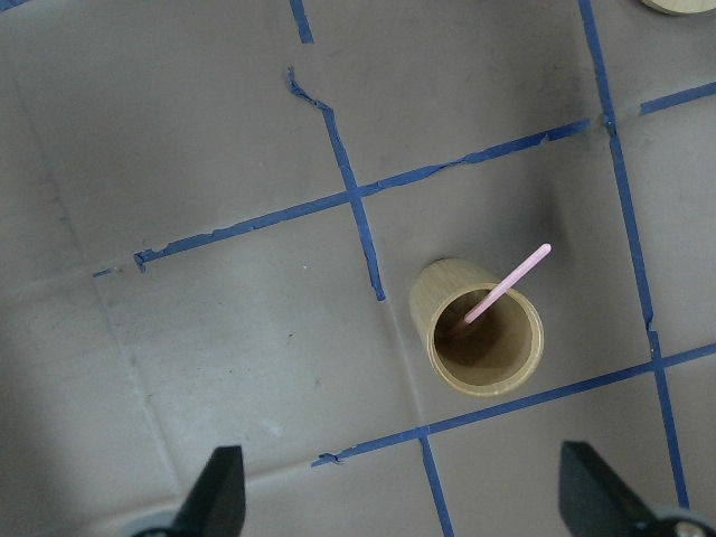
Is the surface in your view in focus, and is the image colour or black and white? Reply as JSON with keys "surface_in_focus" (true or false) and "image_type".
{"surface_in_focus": true, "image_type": "colour"}
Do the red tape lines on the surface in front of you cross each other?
The tape lines do cross, but they are blue, not red.
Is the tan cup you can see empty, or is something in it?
It isn't empty; a thin pink stick is in it.
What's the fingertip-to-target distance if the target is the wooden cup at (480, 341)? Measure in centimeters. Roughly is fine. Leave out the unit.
30
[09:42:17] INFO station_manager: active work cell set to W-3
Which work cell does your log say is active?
The active work cell is W-3.
